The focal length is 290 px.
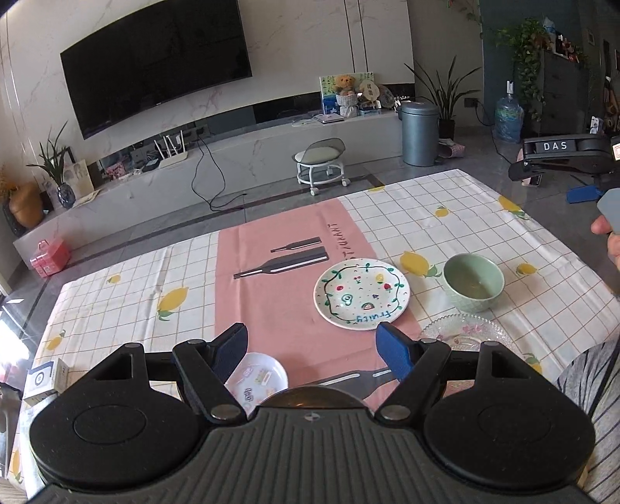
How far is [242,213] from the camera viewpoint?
1.580 meters

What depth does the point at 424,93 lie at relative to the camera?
1874mm

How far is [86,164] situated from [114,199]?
1.496 ft

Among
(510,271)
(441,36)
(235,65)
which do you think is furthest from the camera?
(441,36)

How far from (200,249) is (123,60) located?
1613mm

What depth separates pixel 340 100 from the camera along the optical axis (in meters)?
1.723

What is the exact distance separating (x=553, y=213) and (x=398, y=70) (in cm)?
145.1

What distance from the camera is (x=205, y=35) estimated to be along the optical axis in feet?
4.143

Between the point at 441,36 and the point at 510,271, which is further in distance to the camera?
the point at 441,36

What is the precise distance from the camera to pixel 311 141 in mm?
1707

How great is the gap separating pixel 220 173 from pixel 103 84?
3.473 ft

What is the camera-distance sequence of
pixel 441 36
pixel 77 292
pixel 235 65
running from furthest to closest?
pixel 441 36 → pixel 235 65 → pixel 77 292

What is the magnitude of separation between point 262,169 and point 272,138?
0.677 feet

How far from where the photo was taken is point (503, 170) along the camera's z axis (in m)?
1.616

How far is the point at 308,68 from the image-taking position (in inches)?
63.88

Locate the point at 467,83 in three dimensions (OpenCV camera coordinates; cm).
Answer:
(132.7, -149.1, 186.2)

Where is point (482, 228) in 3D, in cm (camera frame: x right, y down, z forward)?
(36.1, -6.2, 53.1)

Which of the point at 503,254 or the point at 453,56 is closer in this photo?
the point at 503,254

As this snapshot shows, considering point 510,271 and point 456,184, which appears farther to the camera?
point 456,184

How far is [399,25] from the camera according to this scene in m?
1.515

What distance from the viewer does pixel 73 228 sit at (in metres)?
1.554

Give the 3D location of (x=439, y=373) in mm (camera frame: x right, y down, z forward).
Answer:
(39, 35, 77)

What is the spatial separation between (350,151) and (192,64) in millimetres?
1174
